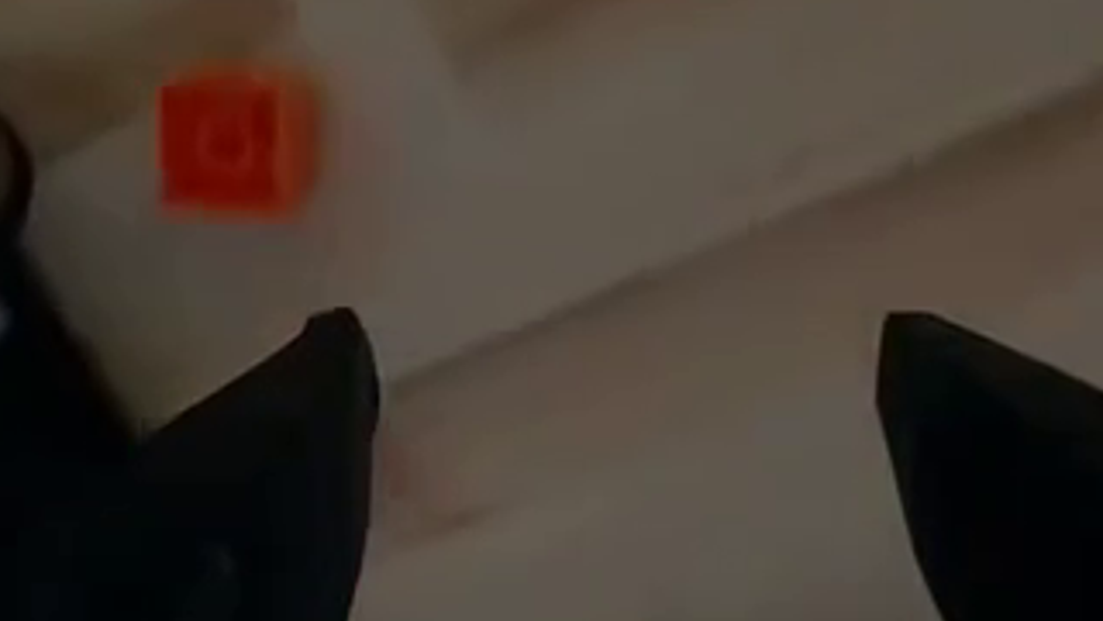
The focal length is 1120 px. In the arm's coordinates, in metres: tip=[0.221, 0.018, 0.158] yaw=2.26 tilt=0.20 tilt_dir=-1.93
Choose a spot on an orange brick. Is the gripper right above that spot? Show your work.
Orange brick: pixel (236, 146)
Where the gripper would land: (647, 124)
Gap right in the image ≈ -0.098 m
Gap up in the image ≈ -0.004 m
Image right, in the arm's axes = (cos(yaw), sin(yaw)) = (cos(2.26), sin(2.26)) = (-0.636, 0.772)
Image up, in the arm's axes = (-sin(yaw), cos(yaw)) = (-0.772, -0.636)
Move = gap right × image right + gap up × image up = -0.098 × (-0.636, 0.772) + (-0.004) × (-0.772, -0.636) = (0.065, -0.073) m
Goal = tip + move = (0.221, 0.018) + (0.065, -0.073) = (0.286, -0.055) m
Length of the move = √(0.065² + (-0.073)²) = 0.098 m
Lined up (within 0.02 m)? 0.098 ≥ 0.02, so no
